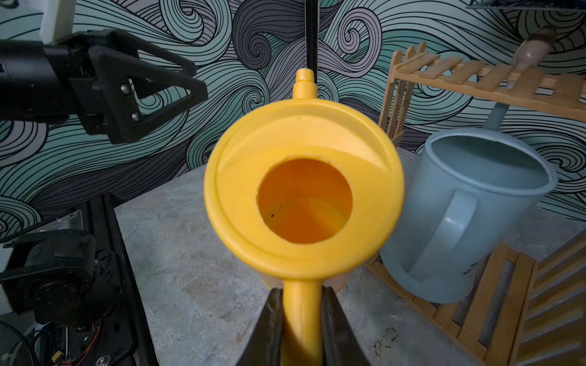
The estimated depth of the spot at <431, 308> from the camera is 30.6 centimeters.
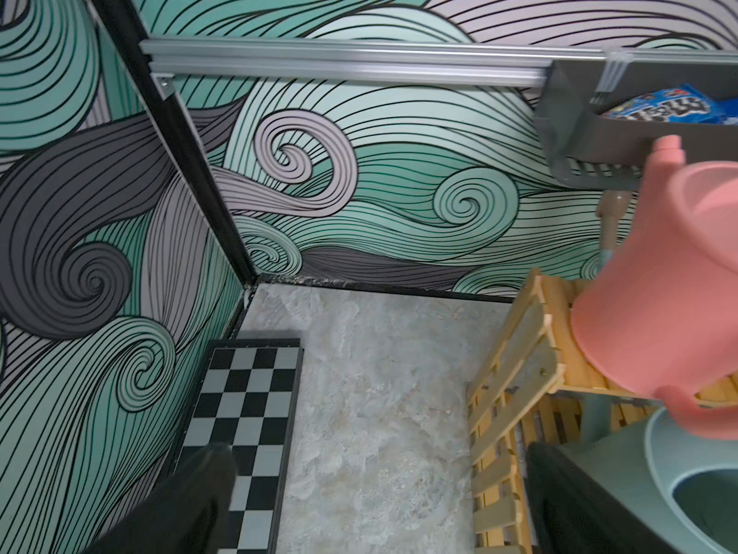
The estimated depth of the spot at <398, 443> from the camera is 46.0 centimeters.
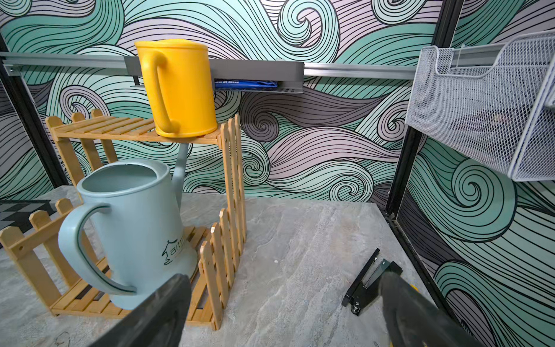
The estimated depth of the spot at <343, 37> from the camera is 51.9 centimeters.
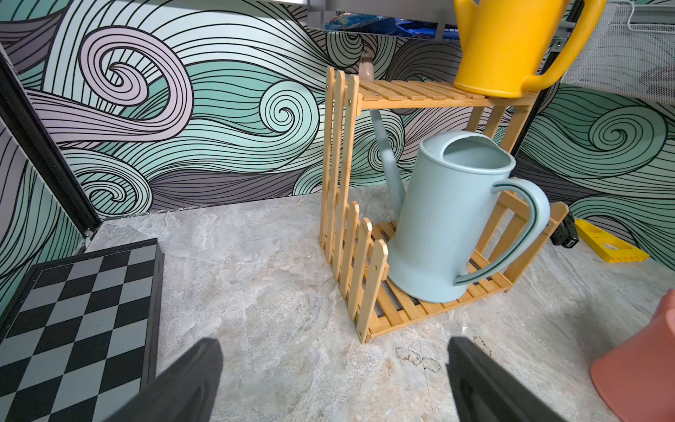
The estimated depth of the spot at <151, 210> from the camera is 55.0 centimeters.
